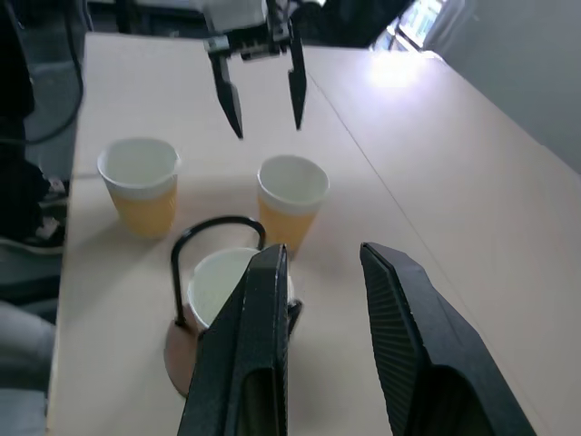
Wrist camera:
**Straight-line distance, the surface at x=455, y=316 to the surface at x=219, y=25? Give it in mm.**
255

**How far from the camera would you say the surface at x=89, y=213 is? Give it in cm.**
38.4

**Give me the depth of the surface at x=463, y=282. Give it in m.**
0.415

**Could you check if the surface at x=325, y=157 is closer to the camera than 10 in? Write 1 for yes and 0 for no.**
0

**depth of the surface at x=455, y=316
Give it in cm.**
6.7

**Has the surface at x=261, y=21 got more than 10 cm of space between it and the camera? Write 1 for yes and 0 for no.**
1

